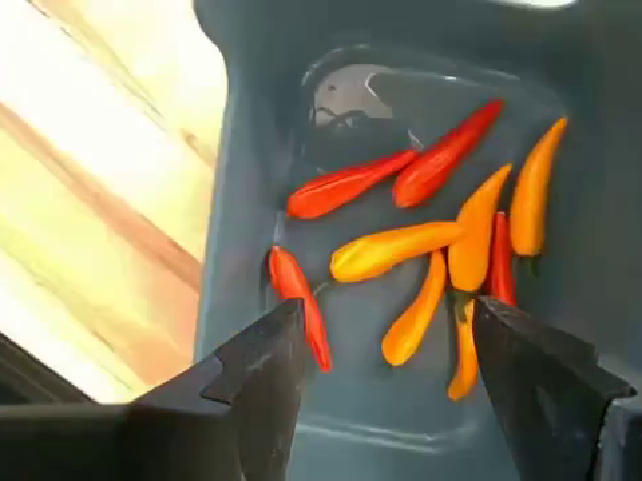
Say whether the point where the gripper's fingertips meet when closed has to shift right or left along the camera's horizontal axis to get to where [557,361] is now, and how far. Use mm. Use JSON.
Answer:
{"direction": "right", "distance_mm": 19}

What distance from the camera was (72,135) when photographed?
7.72 inches

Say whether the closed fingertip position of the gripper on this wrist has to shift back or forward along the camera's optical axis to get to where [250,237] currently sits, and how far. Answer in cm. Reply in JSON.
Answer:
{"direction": "forward", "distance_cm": 6.3}

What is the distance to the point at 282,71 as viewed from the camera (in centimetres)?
16.2

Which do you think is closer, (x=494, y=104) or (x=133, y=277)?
(x=494, y=104)

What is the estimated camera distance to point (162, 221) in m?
0.200

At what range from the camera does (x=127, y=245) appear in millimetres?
205

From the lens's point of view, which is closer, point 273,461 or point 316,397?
point 273,461

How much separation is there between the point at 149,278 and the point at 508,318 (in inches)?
6.64

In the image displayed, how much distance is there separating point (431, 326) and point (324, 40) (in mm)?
128

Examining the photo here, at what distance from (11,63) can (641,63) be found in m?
0.236

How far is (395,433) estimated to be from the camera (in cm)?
20.6

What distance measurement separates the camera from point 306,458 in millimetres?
196

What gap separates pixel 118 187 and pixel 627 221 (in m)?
0.201

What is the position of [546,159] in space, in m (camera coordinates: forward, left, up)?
(0.164, -0.089, 0.032)

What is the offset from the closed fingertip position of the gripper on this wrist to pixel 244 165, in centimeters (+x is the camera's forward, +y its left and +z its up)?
(4.4, 4.5, 4.5)

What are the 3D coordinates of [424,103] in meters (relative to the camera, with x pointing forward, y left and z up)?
(0.174, -0.043, 0.056)

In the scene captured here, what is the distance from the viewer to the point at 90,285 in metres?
0.211

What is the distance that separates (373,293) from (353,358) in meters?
0.033

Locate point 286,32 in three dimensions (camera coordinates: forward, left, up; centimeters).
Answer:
(15.2, 1.2, 7.3)

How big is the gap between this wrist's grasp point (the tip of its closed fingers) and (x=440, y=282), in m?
0.082

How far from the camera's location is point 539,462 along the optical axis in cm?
7.3

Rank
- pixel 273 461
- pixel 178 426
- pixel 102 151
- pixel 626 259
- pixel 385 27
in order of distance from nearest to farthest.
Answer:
1. pixel 178 426
2. pixel 273 461
3. pixel 626 259
4. pixel 385 27
5. pixel 102 151

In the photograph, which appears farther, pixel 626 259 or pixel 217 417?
pixel 626 259

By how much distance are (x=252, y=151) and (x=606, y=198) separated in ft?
0.409

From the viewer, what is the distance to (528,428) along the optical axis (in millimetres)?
77

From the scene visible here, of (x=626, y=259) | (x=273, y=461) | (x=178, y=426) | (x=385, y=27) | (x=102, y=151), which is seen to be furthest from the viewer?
(x=102, y=151)
